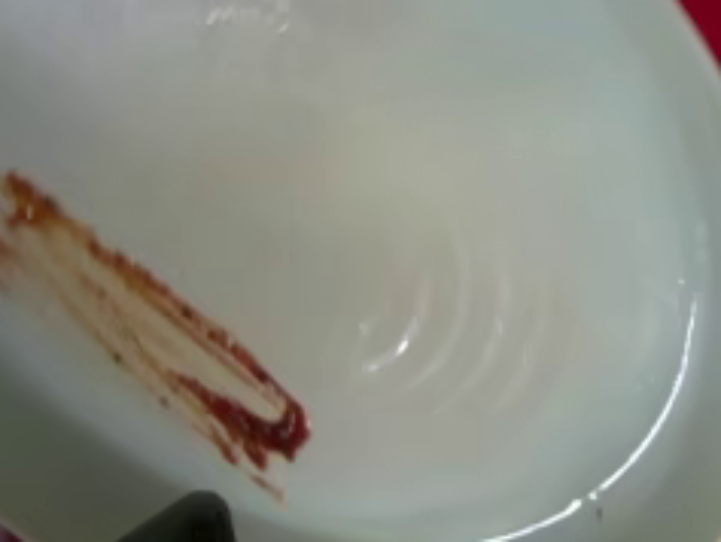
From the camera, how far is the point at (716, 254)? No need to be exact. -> 14 cm
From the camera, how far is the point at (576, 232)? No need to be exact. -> 15 cm
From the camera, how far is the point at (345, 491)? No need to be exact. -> 21 cm
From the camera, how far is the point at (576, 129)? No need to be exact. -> 14 cm
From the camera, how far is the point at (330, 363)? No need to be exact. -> 19 cm
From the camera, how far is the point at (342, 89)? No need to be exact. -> 16 cm
